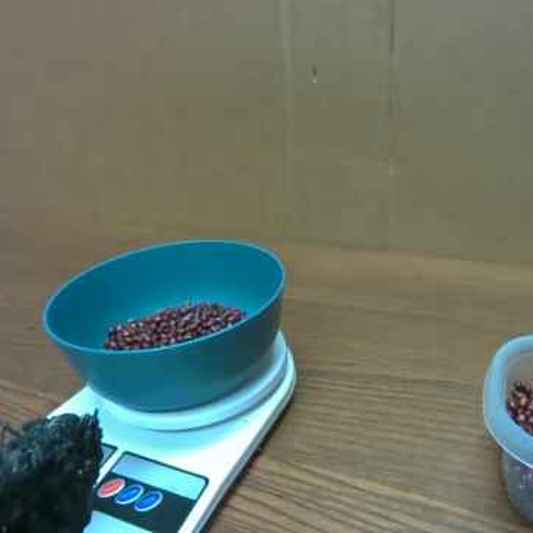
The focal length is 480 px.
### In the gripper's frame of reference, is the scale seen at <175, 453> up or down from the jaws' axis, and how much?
down 17.1 cm

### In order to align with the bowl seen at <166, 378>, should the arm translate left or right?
left

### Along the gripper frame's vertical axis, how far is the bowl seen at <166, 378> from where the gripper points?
down 11.4 cm

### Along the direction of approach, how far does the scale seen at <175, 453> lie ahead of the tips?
around 16.0 cm

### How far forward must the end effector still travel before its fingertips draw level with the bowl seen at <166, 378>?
around 16.5 cm

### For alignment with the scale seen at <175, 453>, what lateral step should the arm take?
left 10.7 cm

